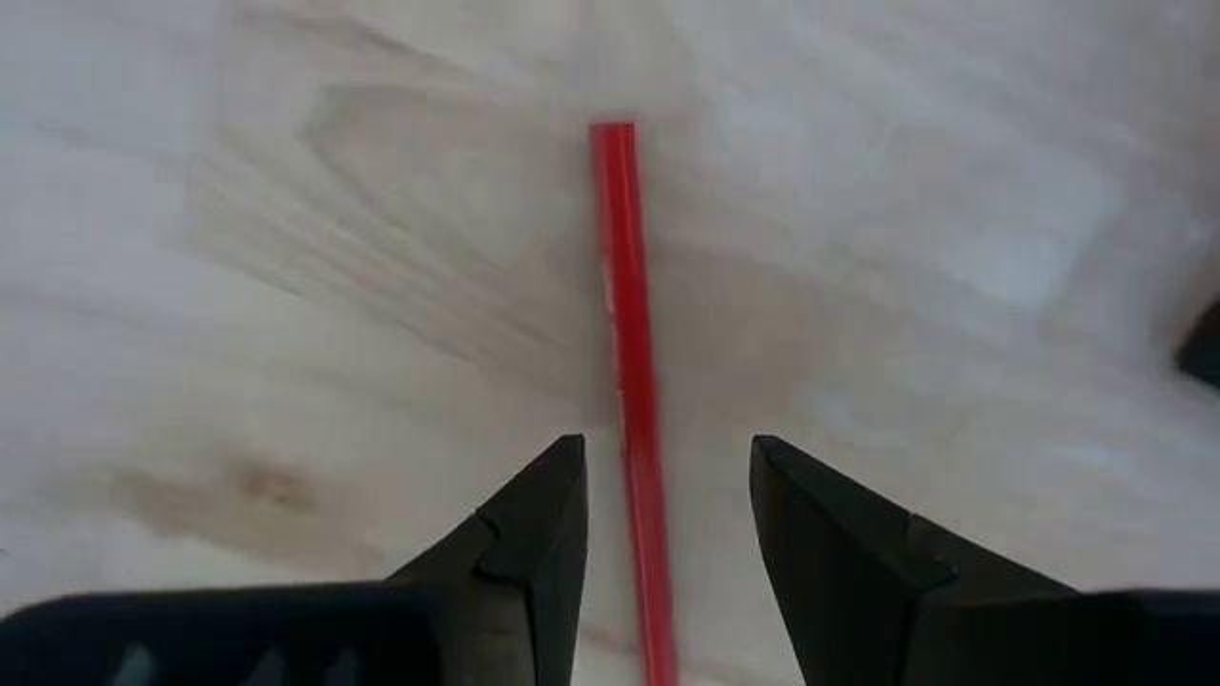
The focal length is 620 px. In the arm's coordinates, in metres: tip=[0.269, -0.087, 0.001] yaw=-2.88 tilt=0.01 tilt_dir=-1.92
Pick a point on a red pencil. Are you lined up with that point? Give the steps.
Red pencil: at (626, 363)
Going straight down, the gripper lands at: (666, 426)
Gap right in the picture ≈ -0.008 m
Gap up in the picture ≈ 0.013 m
Picture right, in the arm's axes = (cos(yaw), sin(yaw)) = (cos(-2.88), sin(-2.88)) = (-0.966, -0.259)
Picture up, in the arm's axes = (-sin(yaw), cos(yaw)) = (0.259, -0.966)
Move = gap right × picture right + gap up × picture up = -0.008 × (-0.966, -0.259) + 0.013 × (0.259, -0.966) = (0.011, -0.010) m
Target = tip + move = (0.269, -0.087) + (0.011, -0.010) = (0.280, -0.097) m
Distance to move = √(0.011² + (-0.010)²) = 0.015 m
Lined up (within 0.02 m)? 0.015 < 0.02, so yes
